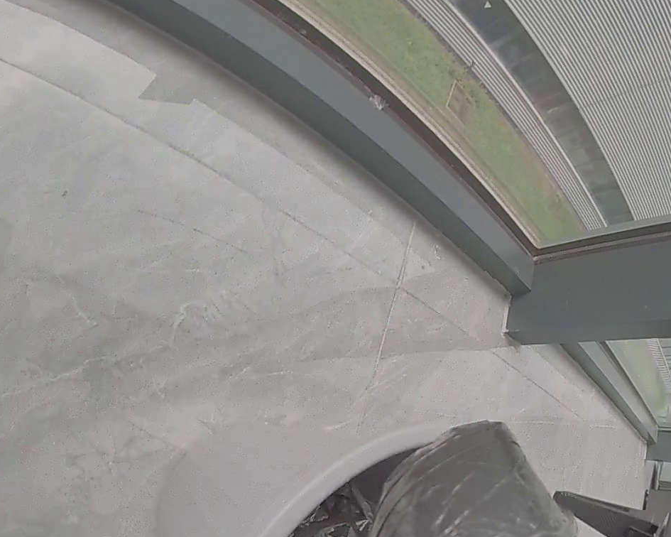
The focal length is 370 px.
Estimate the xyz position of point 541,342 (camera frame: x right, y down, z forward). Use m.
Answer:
(0.349, 0.112, 0.561)

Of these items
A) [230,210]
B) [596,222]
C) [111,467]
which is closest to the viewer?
[111,467]

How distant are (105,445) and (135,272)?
0.481ft

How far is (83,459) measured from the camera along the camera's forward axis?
0.245m

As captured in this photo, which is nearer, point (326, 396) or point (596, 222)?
point (326, 396)

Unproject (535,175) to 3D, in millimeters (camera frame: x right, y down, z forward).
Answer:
(285, -149, 504)

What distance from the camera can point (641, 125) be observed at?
14.46 inches

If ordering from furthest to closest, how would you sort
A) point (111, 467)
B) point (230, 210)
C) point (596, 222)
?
point (596, 222)
point (230, 210)
point (111, 467)

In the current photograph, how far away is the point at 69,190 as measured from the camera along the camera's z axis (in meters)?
0.291

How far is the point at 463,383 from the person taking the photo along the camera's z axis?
0.504 metres

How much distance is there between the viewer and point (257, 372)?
346 millimetres

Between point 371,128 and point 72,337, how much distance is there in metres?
0.372

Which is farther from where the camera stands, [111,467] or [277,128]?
[277,128]

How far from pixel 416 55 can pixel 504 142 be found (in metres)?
0.166

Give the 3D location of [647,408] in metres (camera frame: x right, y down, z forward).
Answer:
(1.160, 0.454, 1.011)

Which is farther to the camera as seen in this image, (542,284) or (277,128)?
(542,284)

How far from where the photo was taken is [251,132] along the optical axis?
0.401 m

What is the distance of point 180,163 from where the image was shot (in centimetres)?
35.1

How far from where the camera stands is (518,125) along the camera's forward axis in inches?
17.86

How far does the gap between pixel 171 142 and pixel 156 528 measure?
35.3 cm

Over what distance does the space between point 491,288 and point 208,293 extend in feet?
1.459

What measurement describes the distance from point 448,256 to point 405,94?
0.232 m

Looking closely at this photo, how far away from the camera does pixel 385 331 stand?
44.4 centimetres
